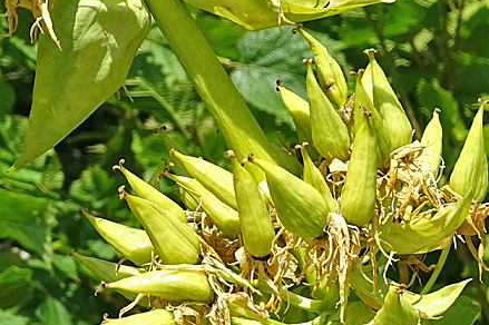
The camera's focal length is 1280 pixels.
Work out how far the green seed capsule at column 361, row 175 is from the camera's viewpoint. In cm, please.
38.9 centimetres
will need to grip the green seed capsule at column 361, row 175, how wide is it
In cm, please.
0.9 centimetres
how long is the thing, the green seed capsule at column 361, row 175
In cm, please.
3.5 centimetres
